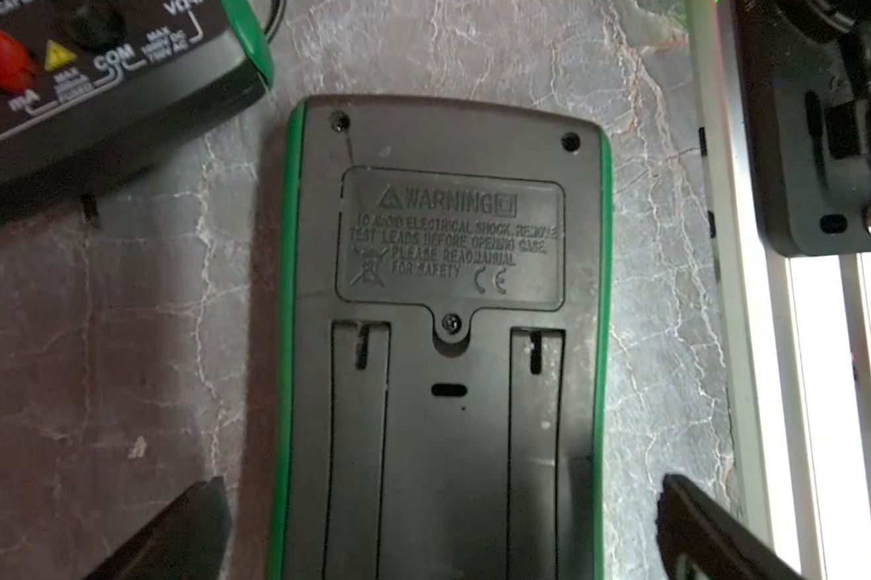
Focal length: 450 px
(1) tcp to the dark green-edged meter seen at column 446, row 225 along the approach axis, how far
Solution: 4.8cm
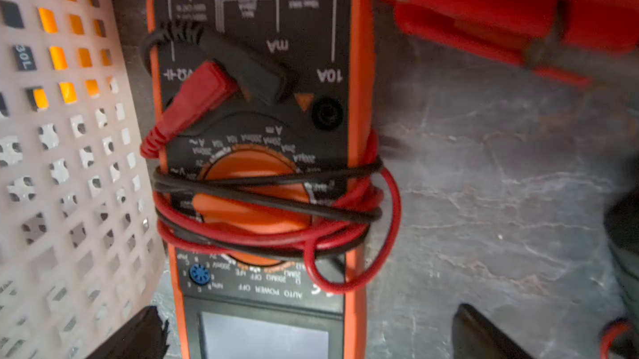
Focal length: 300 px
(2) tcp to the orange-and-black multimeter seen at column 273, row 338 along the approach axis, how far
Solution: 1.6cm
